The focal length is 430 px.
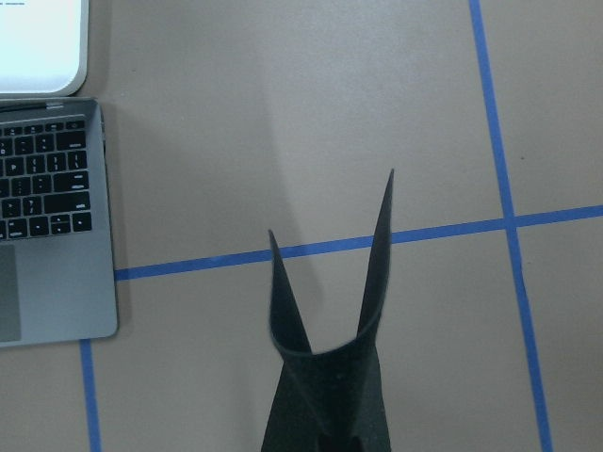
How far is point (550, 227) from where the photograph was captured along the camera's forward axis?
15.42 inches

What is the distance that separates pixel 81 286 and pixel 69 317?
29 mm

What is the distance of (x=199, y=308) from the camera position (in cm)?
38.8

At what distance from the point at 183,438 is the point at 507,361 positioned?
0.963 ft

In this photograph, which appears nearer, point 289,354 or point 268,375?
point 289,354

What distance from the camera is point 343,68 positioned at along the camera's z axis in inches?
15.83

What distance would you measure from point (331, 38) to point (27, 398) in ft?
1.39

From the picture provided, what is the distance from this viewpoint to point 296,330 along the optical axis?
0.16 metres

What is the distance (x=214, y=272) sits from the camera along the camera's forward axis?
390mm

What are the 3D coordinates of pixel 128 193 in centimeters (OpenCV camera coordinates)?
(-15.7, -2.8, 39.5)

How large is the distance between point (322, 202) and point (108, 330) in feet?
0.72

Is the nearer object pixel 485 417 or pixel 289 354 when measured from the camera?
pixel 289 354

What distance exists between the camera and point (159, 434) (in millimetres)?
381

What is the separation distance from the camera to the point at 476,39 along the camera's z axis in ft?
1.32

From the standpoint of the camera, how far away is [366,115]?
0.40m

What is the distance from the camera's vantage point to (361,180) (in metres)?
0.40

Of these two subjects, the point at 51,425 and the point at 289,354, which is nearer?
the point at 289,354

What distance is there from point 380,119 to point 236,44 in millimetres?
150

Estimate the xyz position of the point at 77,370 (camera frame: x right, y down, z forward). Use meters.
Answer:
(-0.198, 0.130, 0.384)

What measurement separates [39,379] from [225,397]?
0.17 metres

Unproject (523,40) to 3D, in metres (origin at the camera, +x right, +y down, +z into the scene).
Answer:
(0.206, -0.172, 0.403)
